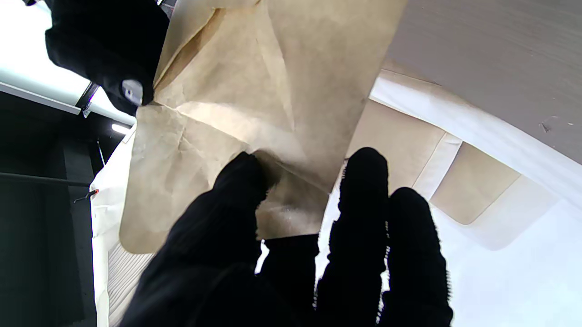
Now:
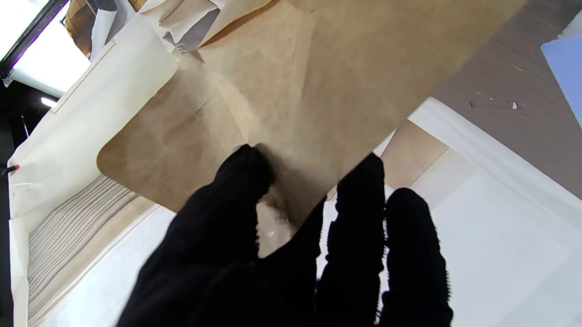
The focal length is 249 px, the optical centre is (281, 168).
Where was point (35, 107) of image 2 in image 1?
[107, 133]
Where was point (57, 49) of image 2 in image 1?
hidden
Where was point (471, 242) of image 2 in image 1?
[556, 285]
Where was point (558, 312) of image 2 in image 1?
out of view
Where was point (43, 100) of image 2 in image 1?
[113, 126]
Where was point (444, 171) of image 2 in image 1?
[516, 201]
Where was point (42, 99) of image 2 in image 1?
[112, 125]
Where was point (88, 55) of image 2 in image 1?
hidden
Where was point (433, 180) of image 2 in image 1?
[504, 212]
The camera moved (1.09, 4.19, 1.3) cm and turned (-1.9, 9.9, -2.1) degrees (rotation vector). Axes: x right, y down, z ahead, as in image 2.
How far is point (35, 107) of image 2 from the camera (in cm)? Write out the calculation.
Match in image 1: (107, 133)
Lens distortion: small
Without the rotation = (107, 133) rotated by (1.9, -9.9, 2.1) degrees = (34, 110)
Disparity in y = 110 - 107 = 3 px, too small to triangulate
Depth by eye: about 293.8 cm
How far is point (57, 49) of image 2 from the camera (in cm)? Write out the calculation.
Match in image 1: hidden, so can't triangulate
Depth by eye: about 266.9 cm
